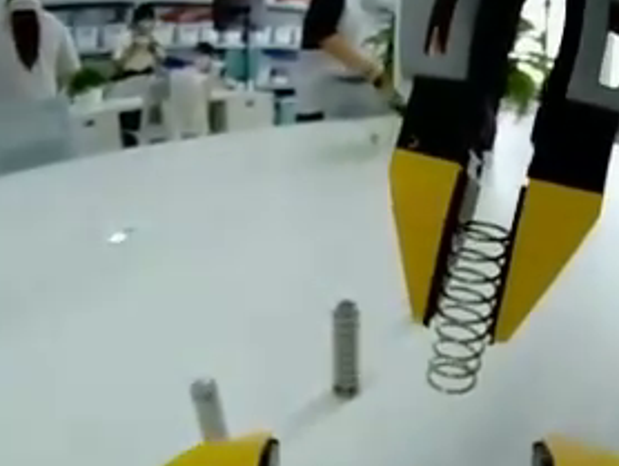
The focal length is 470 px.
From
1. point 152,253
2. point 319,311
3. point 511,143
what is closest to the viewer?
point 319,311

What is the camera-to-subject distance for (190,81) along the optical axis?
2.808 m

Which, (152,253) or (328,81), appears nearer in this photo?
(152,253)

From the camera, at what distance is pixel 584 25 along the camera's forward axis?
4.10 inches

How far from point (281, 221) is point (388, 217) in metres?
0.132

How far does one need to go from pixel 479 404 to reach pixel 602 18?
218 millimetres

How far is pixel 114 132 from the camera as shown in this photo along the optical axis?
2719 mm

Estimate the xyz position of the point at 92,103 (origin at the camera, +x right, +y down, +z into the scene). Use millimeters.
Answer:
(-1491, -826, 2850)

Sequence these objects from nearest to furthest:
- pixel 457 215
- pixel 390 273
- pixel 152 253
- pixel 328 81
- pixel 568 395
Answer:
pixel 457 215 < pixel 568 395 < pixel 390 273 < pixel 152 253 < pixel 328 81

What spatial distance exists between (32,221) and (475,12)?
26.31 inches

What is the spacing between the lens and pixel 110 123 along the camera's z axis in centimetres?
269.1

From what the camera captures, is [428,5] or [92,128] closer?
[428,5]

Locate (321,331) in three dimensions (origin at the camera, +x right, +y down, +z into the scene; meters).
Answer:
(0.007, 0.071, 0.337)

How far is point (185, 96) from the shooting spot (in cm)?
281.8

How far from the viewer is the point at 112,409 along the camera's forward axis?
0.835 ft

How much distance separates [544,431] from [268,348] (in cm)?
18.5

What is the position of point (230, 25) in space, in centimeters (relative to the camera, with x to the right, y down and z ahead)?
(-81.9, -191.4, 412.1)

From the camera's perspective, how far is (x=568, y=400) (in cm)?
23.8

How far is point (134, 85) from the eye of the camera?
289.7 cm

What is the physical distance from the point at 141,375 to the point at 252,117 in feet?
10.801

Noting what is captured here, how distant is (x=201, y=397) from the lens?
0.183 m

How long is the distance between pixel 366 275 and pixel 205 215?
0.900 ft
